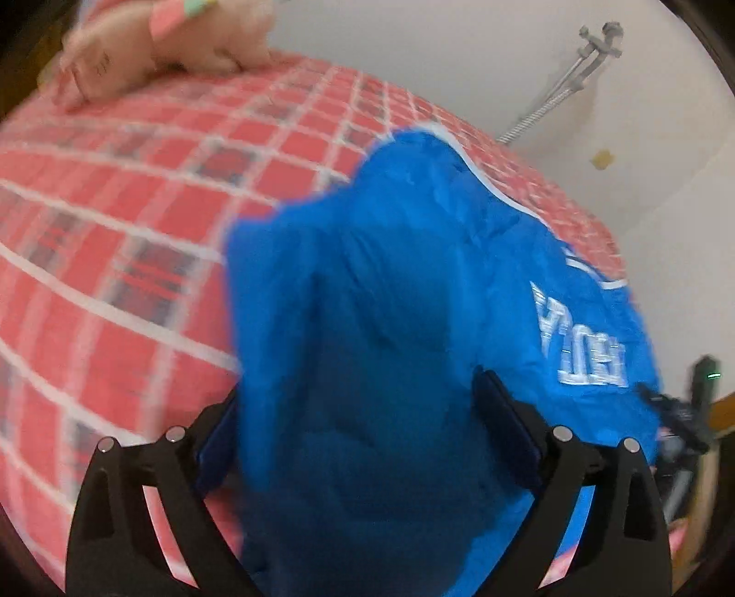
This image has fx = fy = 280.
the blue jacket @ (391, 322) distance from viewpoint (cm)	11.5
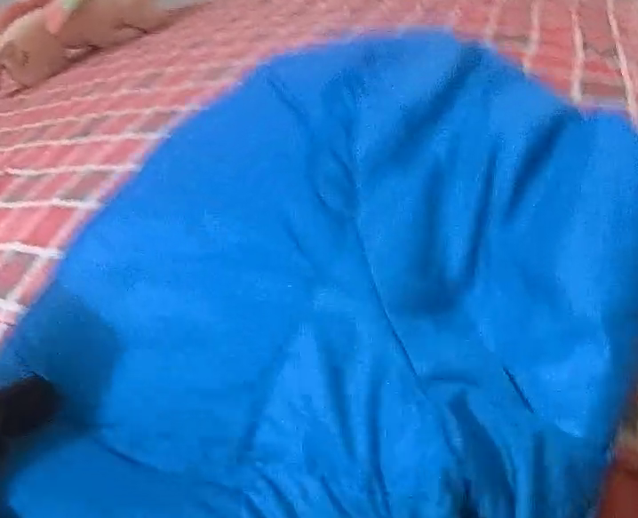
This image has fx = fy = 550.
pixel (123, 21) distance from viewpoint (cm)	79.6
